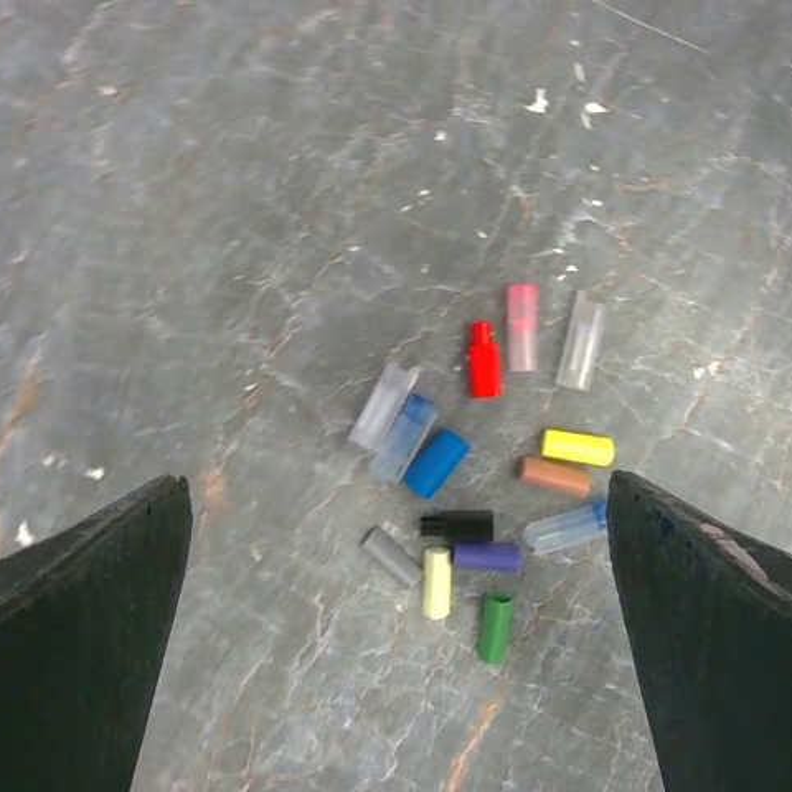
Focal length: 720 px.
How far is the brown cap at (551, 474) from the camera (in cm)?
32.1
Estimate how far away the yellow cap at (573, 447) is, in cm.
32.5
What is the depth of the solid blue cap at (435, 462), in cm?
32.5
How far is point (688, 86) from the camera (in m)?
0.317
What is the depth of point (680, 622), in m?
0.108
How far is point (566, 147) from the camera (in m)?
0.320
